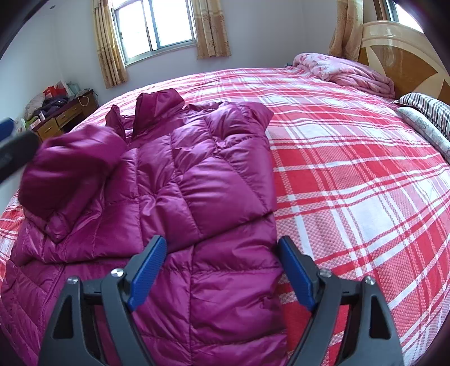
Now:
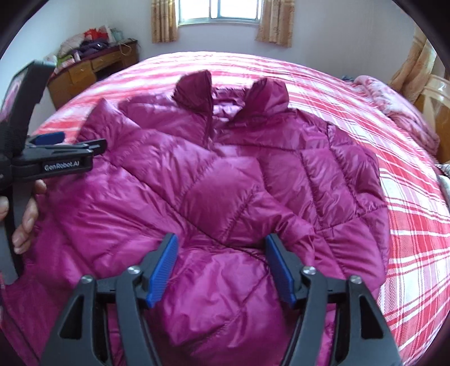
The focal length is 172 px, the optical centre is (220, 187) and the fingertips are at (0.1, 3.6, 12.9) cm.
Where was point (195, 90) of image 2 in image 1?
[110, 121]
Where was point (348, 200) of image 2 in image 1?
[202, 146]
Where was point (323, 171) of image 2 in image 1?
[184, 134]
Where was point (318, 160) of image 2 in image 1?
[184, 130]
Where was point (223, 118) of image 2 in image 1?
[130, 135]
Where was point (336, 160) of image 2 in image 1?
[203, 123]
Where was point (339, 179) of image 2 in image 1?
[201, 135]
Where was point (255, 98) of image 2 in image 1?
[138, 110]
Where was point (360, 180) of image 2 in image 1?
[224, 127]
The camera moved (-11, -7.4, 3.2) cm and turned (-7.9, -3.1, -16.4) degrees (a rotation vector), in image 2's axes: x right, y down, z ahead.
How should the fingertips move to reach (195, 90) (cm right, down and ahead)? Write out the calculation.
Same point in image 1: (110, 121)
Lens distortion: too large to triangulate
Depth by eye ≈ 22.3 cm
Right of the camera ≈ -3.6 cm
Down from the camera ≈ -14.3 cm
Offset = (right, down, depth) - fingertips = (-3.6, -14.3, 22.3) - (0.1, 3.6, 12.9) = (-3.7, -17.9, 9.4) cm
Between the fingers? no
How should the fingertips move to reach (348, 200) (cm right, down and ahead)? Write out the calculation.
Same point in image 1: (202, 146)
Lens distortion: too large to triangulate
Depth by eye ≈ 12.7 cm
Right of the camera ≈ 11.9 cm
Down from the camera ≈ 1.2 cm
Offset = (right, down, depth) - fingertips = (11.9, 1.2, 12.7) - (0.1, 3.6, 12.9) = (11.8, -2.4, -0.2) cm
Between the fingers? no
